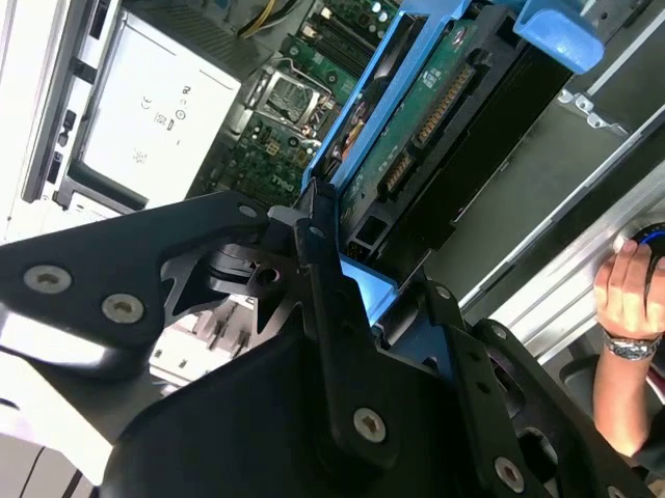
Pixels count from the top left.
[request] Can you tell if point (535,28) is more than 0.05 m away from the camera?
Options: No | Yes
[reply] Yes
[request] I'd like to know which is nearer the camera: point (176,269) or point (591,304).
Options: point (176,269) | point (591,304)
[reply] point (176,269)
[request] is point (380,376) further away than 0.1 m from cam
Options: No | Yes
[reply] No
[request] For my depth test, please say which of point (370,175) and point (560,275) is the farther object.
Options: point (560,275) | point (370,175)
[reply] point (560,275)
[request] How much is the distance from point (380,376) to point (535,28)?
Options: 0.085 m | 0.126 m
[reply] 0.085 m
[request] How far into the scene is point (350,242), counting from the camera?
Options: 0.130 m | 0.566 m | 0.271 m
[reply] 0.130 m
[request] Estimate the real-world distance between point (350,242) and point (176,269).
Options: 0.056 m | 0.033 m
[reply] 0.056 m
